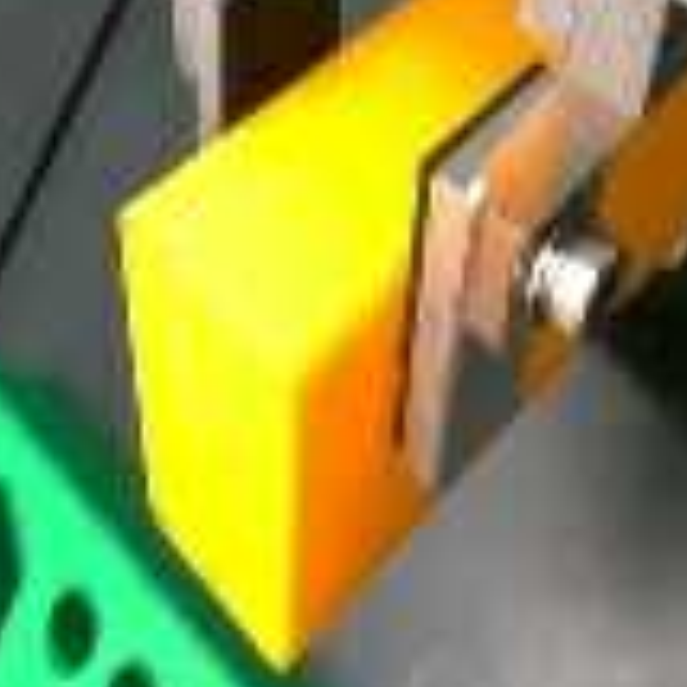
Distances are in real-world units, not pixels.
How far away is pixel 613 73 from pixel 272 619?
7.1 centimetres

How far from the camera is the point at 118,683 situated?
1.060 ft

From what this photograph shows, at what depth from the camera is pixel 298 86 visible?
0.475 feet

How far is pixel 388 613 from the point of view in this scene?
1.098 feet

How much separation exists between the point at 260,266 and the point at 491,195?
0.097 ft

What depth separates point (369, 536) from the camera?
0.148 m

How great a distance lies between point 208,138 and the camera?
147 mm

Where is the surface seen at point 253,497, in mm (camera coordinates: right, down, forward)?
(-12, 16, 133)

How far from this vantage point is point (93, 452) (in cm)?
37.9

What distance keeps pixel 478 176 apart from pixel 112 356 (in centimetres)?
30.7

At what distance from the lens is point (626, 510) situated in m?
0.307

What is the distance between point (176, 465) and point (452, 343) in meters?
0.047

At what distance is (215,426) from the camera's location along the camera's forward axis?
5.28 inches

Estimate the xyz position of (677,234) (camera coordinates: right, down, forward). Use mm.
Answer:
(63, -15, 198)

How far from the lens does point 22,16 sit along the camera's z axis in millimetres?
410

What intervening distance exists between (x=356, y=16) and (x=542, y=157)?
27.0 centimetres

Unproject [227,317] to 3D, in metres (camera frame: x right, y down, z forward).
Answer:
(-0.014, -0.002, 0.123)
